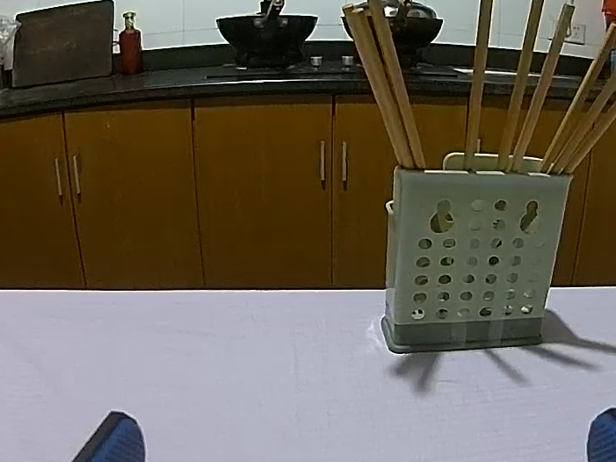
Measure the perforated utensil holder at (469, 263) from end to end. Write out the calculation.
Physical span ≈ 15.8 cm
Edge pixels: (473, 347), (480, 153)
Apparent span = √((480 - 473)² + (347 - 153)²) = 194 px
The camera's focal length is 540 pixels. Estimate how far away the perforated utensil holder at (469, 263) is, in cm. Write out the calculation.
Distance from the camera = focal length × physical span / apparent span = 540 × 15.8 / 194 = 44.0 cm
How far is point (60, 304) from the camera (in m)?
0.464
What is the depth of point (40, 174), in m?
1.343
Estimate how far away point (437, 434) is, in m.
0.330
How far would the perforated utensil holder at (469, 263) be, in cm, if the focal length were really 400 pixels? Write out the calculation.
Distance from the camera = focal length × physical span / apparent span = 400 × 15.8 / 194 = 32.6 cm
